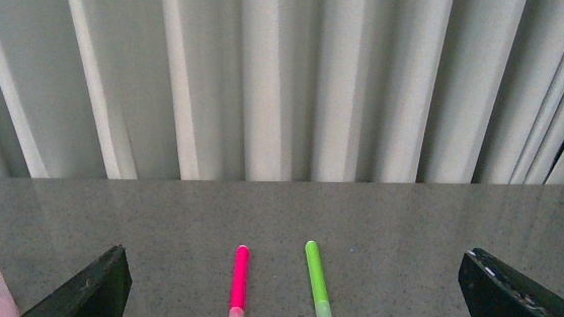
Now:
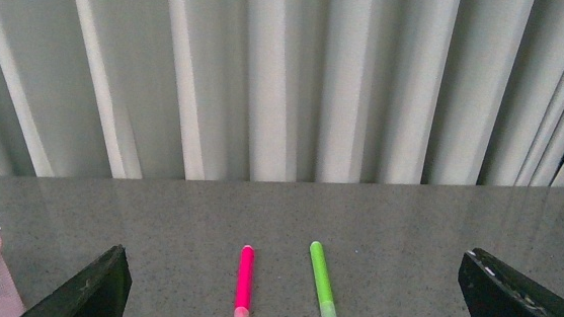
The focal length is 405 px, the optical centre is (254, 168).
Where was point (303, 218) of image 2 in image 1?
[298, 217]
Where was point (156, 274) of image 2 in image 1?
[151, 275]
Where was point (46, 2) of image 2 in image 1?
[38, 2]
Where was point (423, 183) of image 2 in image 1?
[418, 182]
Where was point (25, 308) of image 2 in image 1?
[20, 309]
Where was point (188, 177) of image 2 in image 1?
[184, 177]
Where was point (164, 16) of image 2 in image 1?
[158, 16]
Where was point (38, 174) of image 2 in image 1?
[33, 175]
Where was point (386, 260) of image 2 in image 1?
[381, 259]
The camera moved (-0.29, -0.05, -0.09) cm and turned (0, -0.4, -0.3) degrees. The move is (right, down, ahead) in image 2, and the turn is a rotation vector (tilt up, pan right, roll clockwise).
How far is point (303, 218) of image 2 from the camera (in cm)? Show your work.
Same point in image 1: (298, 217)
Lens distortion: small
With the camera's turn undone = (298, 217) rotated by (0, 0.4, 0.3) degrees = (301, 217)
Parallax in x = 301 - 303 = -2 px, too small to triangulate
Estimated depth ~ 56.9 cm
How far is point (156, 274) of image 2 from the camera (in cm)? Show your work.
Same point in image 1: (151, 275)
Lens distortion: small
With the camera's turn undone = (151, 275) rotated by (0, 0.4, 0.3) degrees = (153, 274)
Parallax in x = 153 - 156 = -3 px, too small to triangulate
Estimated depth ~ 47.2 cm
